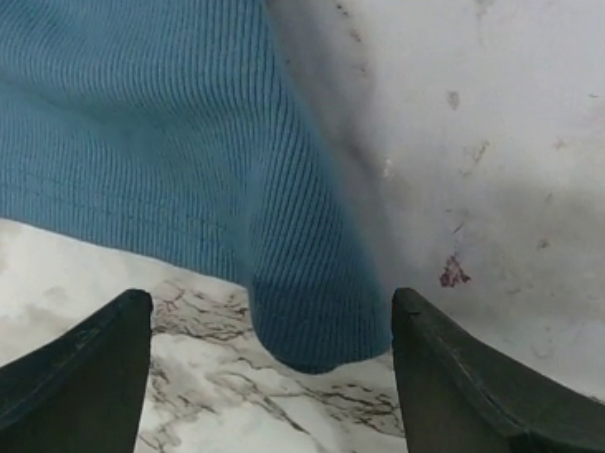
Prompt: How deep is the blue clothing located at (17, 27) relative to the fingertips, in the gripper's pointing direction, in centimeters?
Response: About 5.9 cm.

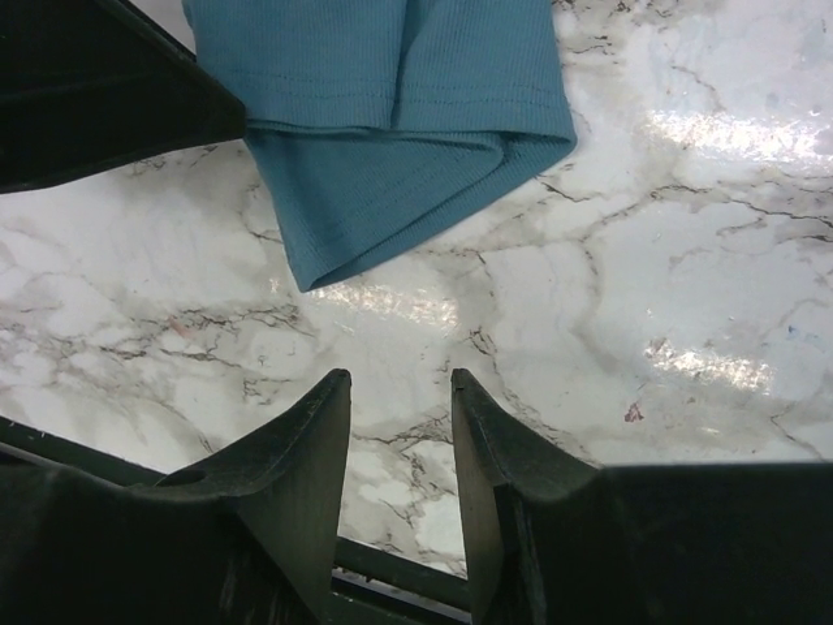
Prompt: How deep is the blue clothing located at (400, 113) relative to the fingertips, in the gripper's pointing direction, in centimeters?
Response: About 9.6 cm.

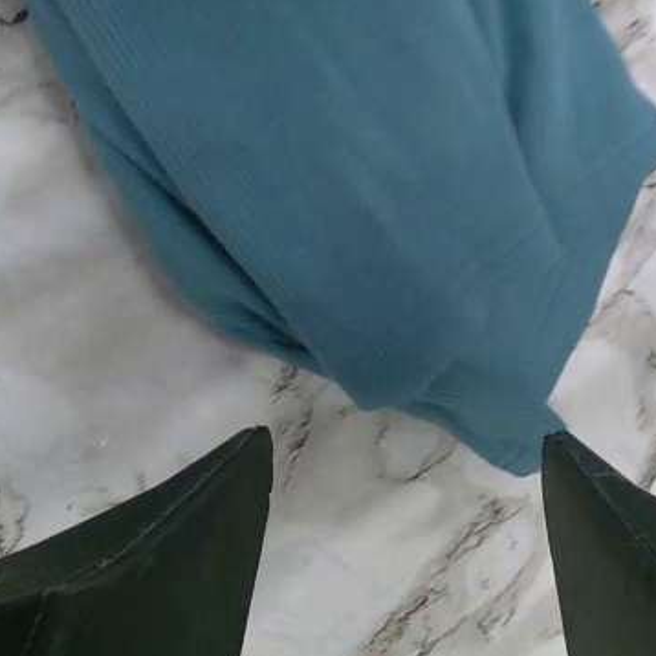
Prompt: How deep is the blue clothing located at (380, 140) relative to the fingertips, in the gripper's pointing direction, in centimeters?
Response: About 6.9 cm.

